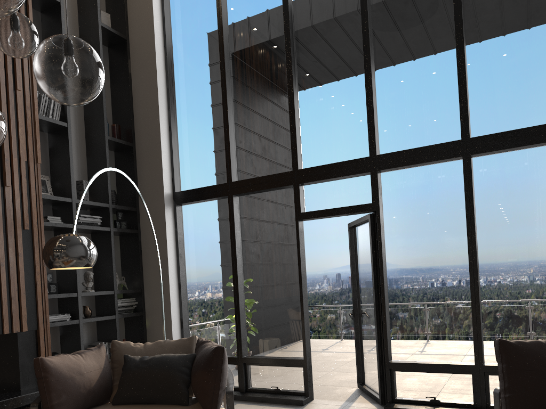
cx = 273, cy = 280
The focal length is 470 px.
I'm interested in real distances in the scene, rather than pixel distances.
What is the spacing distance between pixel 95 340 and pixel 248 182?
104 inches

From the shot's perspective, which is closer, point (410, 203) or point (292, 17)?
point (410, 203)

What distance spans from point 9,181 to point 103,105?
1.76 meters

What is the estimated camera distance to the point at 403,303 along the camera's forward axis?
4628mm

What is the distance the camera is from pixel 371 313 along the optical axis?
16.4ft

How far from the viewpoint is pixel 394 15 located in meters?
4.59

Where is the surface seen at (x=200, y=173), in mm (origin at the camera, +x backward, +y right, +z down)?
(-5778, -901, -1327)

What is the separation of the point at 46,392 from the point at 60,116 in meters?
3.21

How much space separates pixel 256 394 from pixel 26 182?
3212 mm

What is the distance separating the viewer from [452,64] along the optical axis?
435 cm

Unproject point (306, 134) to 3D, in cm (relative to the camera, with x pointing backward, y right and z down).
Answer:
(-508, 37, -159)

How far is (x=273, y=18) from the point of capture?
5229mm

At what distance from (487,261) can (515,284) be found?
31 centimetres

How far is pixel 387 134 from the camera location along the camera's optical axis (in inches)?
183

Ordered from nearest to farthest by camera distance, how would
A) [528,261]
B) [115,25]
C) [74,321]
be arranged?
[528,261] < [74,321] < [115,25]

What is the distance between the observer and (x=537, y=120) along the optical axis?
13.2ft

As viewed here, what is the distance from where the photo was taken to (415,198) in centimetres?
454

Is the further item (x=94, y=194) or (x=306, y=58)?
(x=94, y=194)

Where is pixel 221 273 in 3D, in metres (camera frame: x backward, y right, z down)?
(-5.67, -0.62, -0.08)

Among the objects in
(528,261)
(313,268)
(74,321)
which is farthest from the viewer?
(313,268)

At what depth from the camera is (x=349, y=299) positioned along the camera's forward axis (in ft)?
75.6

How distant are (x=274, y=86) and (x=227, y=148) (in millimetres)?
870

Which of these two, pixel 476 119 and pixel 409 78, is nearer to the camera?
pixel 476 119
